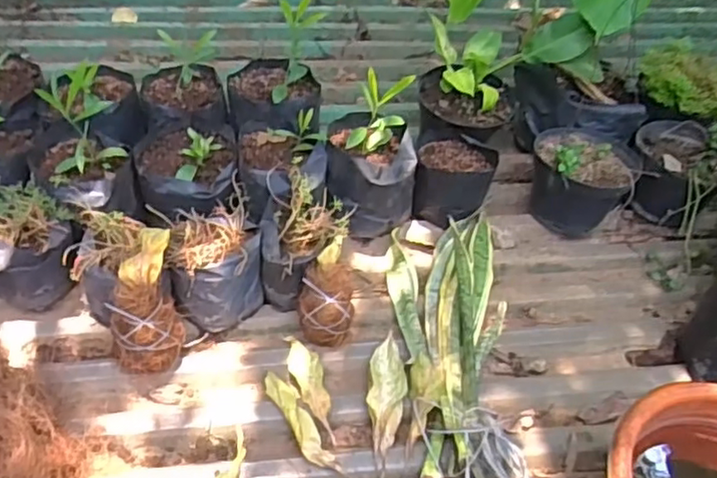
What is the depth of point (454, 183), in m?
1.05
